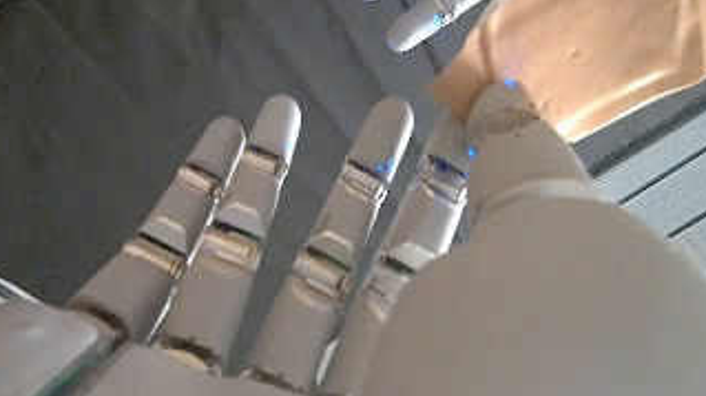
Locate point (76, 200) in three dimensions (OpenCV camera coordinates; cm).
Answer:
(-44.3, 0.3, 74.8)

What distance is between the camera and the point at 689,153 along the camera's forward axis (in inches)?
65.50

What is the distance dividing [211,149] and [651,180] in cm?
180.6

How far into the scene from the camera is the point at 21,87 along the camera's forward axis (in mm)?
658

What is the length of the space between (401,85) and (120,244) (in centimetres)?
52.2

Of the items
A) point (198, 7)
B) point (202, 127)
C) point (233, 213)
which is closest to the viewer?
point (233, 213)

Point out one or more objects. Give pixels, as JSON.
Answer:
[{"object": "tan bandage", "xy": [620, 16]}]

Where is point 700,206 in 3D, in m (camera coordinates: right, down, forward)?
(0.999, 0.038, 1.559)

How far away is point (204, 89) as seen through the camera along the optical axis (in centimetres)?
72.5

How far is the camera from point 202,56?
0.703m

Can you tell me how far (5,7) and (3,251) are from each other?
14.07 inches

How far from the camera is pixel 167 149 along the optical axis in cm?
74.9

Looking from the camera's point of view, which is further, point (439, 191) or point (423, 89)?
point (423, 89)

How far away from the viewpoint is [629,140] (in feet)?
3.111

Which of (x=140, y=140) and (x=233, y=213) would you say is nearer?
(x=233, y=213)

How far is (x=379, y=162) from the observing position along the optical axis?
5.50 inches

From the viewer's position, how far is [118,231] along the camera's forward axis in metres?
0.791

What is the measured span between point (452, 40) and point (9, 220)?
0.733 m
